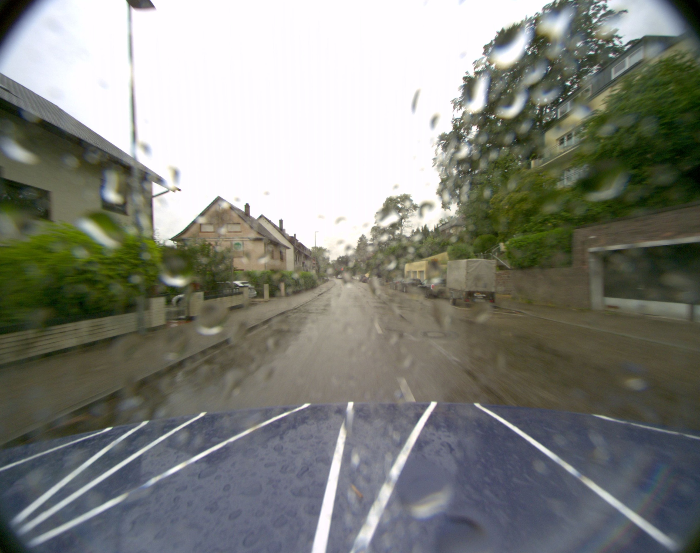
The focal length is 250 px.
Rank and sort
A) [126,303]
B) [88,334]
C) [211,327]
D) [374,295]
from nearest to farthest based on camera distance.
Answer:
[88,334] < [126,303] < [211,327] < [374,295]

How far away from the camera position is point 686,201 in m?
12.5

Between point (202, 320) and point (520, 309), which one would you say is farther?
point (520, 309)

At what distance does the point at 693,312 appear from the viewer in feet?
23.0

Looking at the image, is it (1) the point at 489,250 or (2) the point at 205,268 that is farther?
(1) the point at 489,250

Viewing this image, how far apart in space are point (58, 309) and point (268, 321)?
534 cm

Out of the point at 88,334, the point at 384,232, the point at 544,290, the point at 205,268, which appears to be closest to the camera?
the point at 88,334

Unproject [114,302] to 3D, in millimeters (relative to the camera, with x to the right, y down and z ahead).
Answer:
(-5691, 566, 5909)

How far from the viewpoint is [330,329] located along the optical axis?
7934 millimetres

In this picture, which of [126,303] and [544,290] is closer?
[126,303]

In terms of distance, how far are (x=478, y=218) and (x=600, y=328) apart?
775 inches

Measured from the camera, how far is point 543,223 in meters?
13.7

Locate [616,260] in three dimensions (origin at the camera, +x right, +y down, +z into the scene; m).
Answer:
(9.75, -0.68, 9.05)

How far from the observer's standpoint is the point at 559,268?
11065 mm

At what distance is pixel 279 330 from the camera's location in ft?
26.3

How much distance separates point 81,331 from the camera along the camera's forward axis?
5.31 m

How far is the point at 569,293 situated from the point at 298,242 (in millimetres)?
46488

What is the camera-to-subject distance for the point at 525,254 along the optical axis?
1250cm

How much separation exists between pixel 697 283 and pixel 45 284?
634 inches

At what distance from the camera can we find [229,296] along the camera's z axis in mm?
11445

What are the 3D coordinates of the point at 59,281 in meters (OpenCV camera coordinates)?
(-6.12, 0.05, 5.15)

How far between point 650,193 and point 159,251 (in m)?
22.8

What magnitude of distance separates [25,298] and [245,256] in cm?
2390
